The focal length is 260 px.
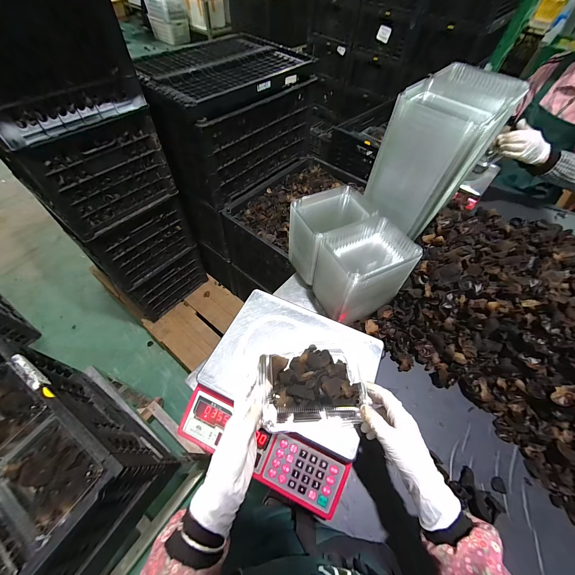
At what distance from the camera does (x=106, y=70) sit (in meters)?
0.622

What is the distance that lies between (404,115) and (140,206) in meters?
0.843

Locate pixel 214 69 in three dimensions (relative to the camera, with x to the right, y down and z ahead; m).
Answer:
(-0.232, -0.696, 0.819)

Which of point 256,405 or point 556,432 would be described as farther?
point 556,432

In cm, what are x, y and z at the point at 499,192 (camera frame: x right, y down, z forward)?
(81.9, -36.9, 99.2)

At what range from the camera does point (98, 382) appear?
2.410 ft

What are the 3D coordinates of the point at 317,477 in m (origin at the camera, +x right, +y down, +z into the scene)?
(0.049, 0.314, 0.424)

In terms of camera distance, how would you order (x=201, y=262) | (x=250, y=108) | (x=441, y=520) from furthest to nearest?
1. (x=201, y=262)
2. (x=250, y=108)
3. (x=441, y=520)

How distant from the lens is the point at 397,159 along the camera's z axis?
569mm

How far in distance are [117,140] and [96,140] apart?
0.055m

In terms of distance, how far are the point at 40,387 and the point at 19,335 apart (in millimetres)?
1211

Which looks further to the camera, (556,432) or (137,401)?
(137,401)

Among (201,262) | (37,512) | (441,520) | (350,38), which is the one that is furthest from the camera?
(350,38)

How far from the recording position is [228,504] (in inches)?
12.25

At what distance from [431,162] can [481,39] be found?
1.631m

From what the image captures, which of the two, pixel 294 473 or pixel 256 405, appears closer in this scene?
pixel 256 405

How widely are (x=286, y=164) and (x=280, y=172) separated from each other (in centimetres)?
4.9

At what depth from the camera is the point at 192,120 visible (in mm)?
691

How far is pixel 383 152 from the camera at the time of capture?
580mm

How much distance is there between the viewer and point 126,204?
0.858 m

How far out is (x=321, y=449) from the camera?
0.425 m

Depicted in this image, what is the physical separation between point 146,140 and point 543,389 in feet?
3.864

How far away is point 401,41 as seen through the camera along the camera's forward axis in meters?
1.639
